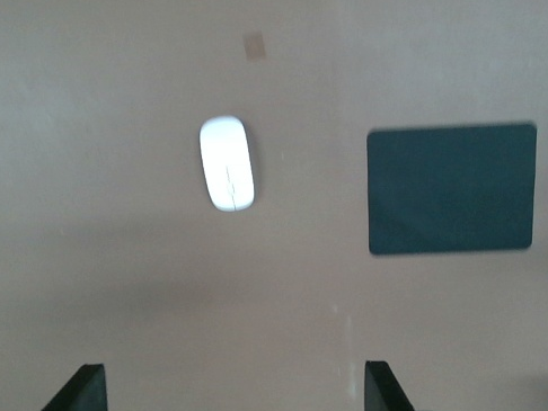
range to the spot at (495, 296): 57.2 cm
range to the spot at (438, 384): 59.4 cm
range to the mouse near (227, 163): 54.5 cm
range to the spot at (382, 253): 56.6 cm
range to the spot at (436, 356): 58.7 cm
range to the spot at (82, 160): 55.5 cm
